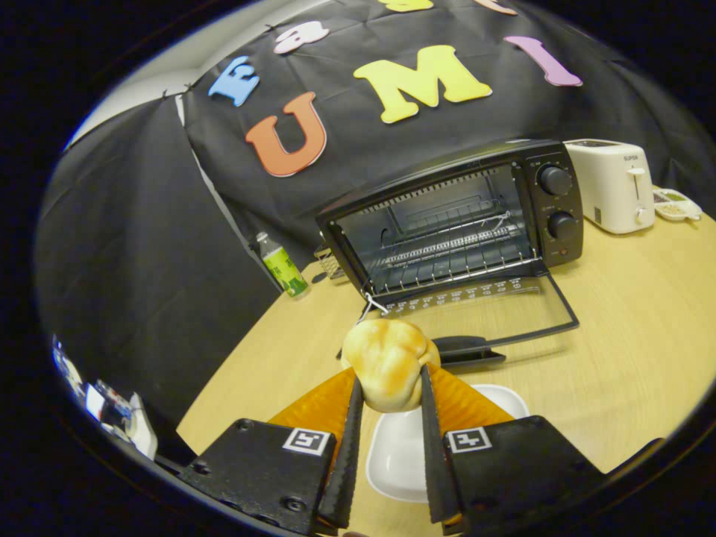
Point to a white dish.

[400, 447]

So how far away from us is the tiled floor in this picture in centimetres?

I don't see a tiled floor.

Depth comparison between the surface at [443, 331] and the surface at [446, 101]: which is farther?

The surface at [446, 101]

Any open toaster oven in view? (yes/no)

Yes

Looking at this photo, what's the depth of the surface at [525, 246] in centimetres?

~28.6 cm

